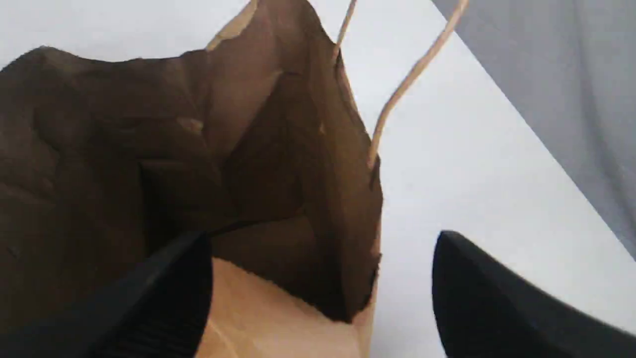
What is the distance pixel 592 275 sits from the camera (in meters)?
0.415

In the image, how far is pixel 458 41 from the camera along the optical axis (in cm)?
61.4

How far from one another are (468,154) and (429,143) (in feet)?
0.142

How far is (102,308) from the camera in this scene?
7.7 centimetres

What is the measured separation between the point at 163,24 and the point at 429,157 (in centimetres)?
33.1

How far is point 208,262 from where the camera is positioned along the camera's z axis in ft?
0.380

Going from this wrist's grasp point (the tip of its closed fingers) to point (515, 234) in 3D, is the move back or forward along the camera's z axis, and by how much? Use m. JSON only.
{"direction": "forward", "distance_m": 0.322}

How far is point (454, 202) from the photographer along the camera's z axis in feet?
1.528

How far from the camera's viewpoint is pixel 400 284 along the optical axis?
0.416m

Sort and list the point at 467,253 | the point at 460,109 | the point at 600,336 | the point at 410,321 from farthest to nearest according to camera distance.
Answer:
the point at 460,109
the point at 410,321
the point at 467,253
the point at 600,336

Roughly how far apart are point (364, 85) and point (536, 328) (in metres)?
0.500

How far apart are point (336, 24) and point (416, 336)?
389mm

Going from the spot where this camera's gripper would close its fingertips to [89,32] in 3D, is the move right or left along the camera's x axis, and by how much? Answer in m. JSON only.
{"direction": "left", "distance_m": 0.255}

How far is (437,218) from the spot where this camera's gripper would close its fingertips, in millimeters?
356

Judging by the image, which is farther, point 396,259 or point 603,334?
point 396,259

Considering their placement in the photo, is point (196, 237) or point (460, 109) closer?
point (196, 237)

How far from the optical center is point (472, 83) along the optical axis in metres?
0.567

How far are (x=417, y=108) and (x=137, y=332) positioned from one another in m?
0.498

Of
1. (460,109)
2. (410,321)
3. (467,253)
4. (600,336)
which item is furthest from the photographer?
(460,109)

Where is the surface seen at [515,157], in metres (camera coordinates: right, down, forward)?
(0.211, 0.004, 0.497)

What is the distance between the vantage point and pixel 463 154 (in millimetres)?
502

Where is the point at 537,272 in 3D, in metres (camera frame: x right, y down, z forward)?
(0.198, 0.109, 0.419)

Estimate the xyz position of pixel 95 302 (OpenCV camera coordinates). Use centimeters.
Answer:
(-3.9, 2.6, 7.9)

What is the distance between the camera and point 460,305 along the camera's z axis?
0.100 metres

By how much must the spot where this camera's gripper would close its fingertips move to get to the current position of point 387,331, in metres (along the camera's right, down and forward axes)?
(0.056, 0.123, 0.270)

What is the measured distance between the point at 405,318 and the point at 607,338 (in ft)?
1.153

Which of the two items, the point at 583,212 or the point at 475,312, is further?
the point at 583,212
